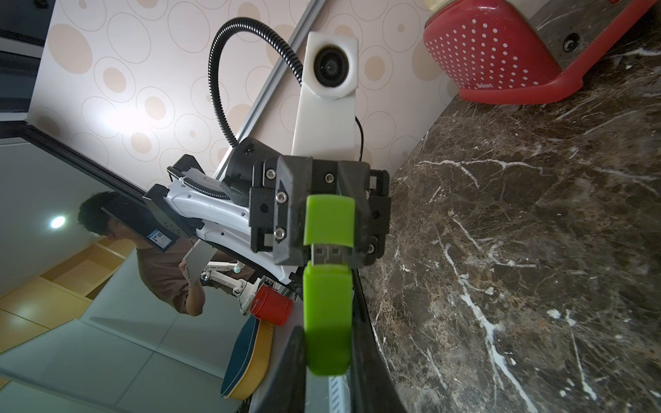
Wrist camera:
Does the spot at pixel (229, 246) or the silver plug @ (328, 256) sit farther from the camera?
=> Farther: the spot at pixel (229, 246)
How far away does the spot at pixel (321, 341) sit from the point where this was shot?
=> 87 millimeters.
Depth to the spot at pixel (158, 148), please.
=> Approximately 693 millimeters.
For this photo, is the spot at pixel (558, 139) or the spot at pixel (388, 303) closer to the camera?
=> The spot at pixel (558, 139), it seems.
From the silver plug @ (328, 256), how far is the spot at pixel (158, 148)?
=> Roughly 814 millimeters.
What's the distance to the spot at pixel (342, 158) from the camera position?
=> It's about 166 millimeters away.
